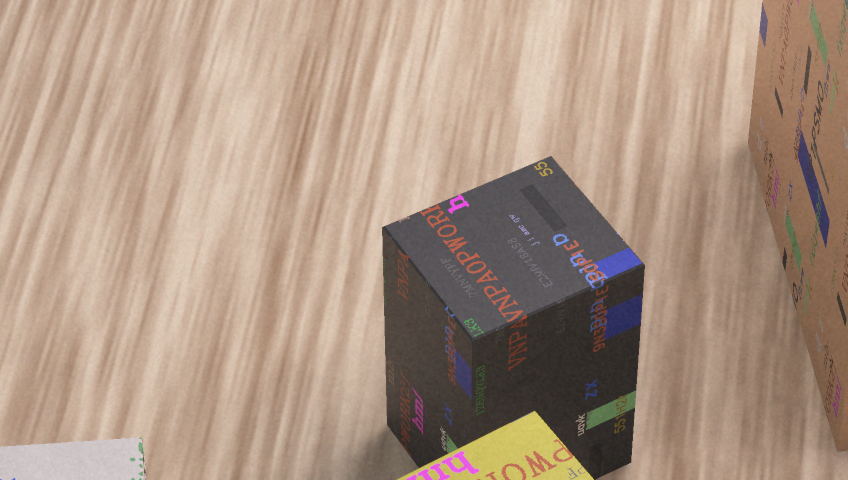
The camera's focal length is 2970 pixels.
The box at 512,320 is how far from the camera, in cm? 108.7 cm
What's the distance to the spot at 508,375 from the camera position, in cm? 110.7 cm
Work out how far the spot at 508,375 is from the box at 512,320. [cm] 2.9 cm
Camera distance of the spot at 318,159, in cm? 131.1 cm
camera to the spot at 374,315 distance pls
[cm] 124.8 cm
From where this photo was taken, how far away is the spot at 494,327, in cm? 108.4 cm
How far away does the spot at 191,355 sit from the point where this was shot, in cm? 123.3 cm
